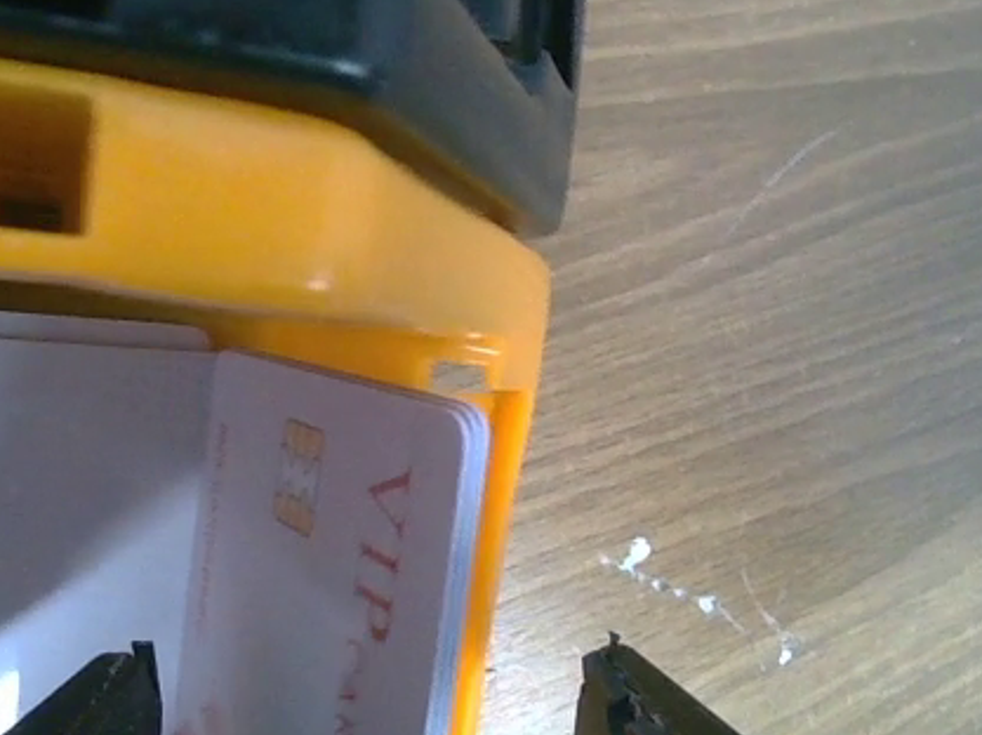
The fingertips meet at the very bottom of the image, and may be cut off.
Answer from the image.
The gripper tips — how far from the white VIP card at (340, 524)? 2.1 cm
